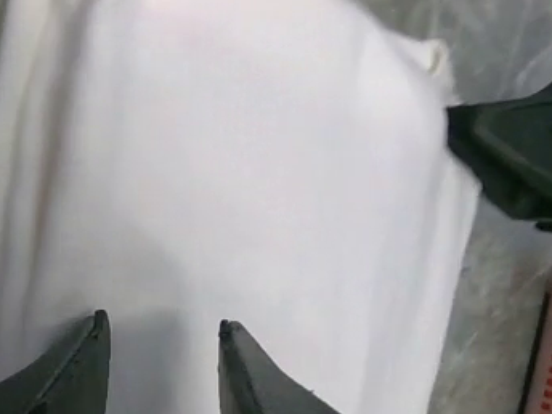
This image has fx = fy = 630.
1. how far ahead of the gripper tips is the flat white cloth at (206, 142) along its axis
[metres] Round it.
roughly 0.06 m
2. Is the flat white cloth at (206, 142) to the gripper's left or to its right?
right
